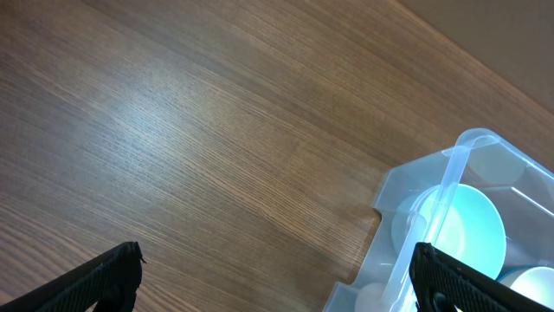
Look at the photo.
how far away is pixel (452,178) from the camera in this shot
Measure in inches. 9.6 in
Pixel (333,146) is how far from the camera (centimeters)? 36.7 cm
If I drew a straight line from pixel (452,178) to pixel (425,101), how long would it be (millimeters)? 203 mm
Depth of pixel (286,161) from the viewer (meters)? 0.351 m
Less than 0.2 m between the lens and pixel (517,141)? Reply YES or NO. NO
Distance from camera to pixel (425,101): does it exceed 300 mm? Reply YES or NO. YES
